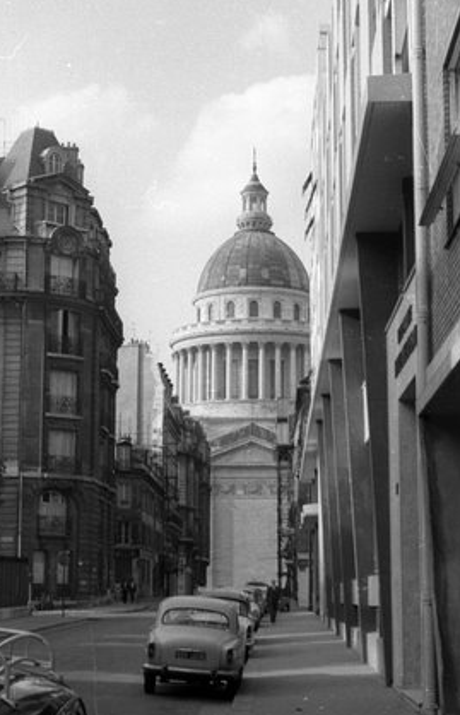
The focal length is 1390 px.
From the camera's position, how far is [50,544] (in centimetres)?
6178

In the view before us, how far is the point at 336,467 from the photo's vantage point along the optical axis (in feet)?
113

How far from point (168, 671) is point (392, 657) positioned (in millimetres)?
3372

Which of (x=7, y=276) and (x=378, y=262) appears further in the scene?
(x=7, y=276)

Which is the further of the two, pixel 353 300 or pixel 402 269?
pixel 353 300

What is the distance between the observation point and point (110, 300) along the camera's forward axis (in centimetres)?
6052

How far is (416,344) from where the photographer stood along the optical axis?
16281 mm

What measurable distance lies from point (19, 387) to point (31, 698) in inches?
2005

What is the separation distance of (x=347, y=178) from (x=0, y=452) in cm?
3211

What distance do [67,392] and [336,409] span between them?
994 inches

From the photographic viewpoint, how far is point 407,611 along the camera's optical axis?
18.8m

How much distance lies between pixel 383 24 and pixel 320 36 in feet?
59.0

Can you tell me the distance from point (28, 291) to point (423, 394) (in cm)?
3707

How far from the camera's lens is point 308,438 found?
174 feet

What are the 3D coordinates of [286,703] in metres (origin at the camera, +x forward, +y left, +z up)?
(18.72, -0.76, -4.65)

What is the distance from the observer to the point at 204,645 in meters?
20.1

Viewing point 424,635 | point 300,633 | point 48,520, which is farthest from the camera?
point 48,520

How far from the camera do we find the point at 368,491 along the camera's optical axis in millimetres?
27864

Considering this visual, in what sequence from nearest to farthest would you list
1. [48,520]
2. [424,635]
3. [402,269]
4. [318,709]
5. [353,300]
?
[424,635] → [318,709] → [402,269] → [353,300] → [48,520]

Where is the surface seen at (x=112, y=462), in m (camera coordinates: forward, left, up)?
(72.50, 6.14, -5.47)

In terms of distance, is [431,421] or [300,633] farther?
[300,633]

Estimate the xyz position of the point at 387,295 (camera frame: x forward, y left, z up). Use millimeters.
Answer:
(23497, -2667, 1058)

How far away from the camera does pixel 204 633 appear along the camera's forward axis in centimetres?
2051
